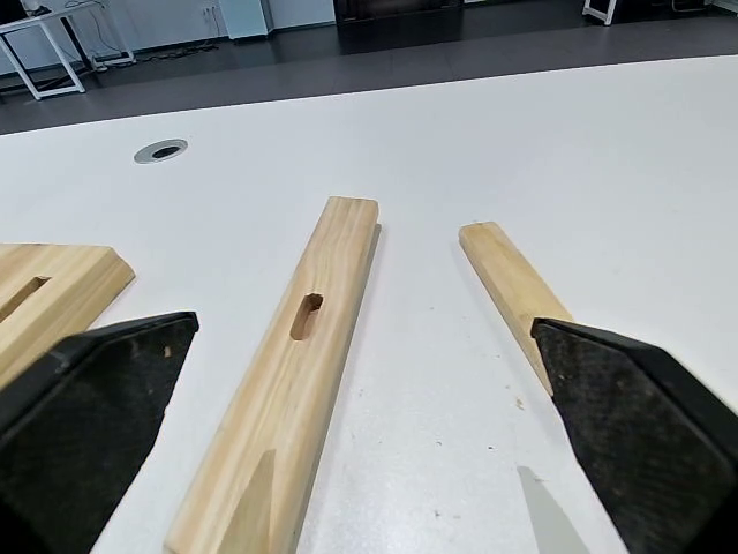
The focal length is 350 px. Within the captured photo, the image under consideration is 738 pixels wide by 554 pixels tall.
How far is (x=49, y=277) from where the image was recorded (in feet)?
0.67

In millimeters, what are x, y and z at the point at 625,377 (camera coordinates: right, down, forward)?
(47, 14, 64)

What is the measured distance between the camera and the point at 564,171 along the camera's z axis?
0.876 feet

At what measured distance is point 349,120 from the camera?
0.39 m

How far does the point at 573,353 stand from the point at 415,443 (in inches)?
3.13

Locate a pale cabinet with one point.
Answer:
[242, 15]

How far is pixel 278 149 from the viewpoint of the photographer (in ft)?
1.17

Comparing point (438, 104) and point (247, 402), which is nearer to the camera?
point (247, 402)

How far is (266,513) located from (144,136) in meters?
0.47

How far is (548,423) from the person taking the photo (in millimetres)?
137

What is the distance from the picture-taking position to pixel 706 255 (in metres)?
0.19

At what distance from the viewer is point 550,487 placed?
12.2 centimetres

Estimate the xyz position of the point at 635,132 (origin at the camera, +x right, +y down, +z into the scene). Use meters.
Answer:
(0.232, -0.143, 0.300)

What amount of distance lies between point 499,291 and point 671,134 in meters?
0.26

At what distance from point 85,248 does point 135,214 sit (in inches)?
3.43

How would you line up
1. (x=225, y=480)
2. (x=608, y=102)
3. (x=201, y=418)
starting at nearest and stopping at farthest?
(x=225, y=480) < (x=201, y=418) < (x=608, y=102)

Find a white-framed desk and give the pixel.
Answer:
(59, 54)

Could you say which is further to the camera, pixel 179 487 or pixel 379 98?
pixel 379 98

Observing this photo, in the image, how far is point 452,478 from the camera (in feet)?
0.42
